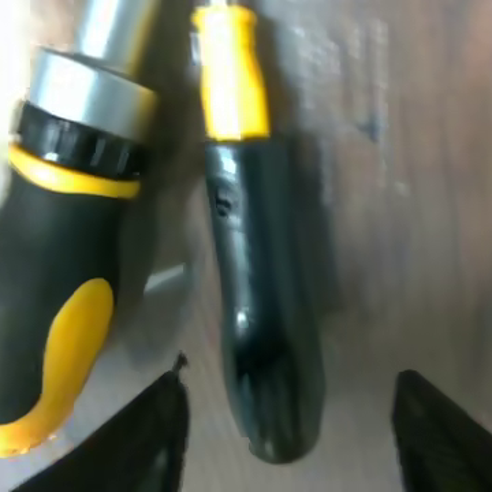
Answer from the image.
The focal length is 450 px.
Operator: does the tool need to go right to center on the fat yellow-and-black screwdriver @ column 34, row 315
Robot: no
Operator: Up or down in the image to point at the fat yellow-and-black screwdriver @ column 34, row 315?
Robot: up
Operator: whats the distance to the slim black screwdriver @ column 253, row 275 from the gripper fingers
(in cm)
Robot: 3.0
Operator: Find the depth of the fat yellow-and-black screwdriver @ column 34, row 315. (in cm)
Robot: 8.1
